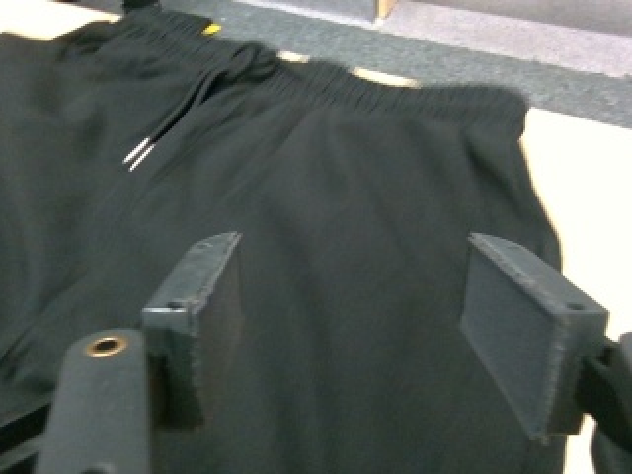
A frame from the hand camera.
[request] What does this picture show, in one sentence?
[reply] An open robot gripper is held over a black drawstring garment lying on a light-coloured surface.
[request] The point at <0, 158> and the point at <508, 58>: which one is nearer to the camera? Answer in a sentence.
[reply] Checking the point at <0, 158> against the point at <508, 58>, the one with less depth is the point at <0, 158>.
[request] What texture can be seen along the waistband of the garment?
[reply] The waistband is gathered into small ridged puckers.
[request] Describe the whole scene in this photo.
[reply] A black garment with a gathered elastic waistband and a drawstring is spread over a pale surface. Two dark gripper jaws reach in from the lower left and lower right, open above the fabric. Behind the pale surface is a speckled grey area.
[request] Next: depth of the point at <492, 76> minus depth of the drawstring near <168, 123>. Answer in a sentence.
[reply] Compared with the drawstring near <168, 123>, the point at <492, 76> is farther from the lens by 85.1 centimetres.
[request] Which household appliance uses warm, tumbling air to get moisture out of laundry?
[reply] A tumble dryer
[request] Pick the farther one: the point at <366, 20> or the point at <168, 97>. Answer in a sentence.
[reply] Measured from the camera, the farther of the point at <366, 20> and the point at <168, 97> is the point at <366, 20>.
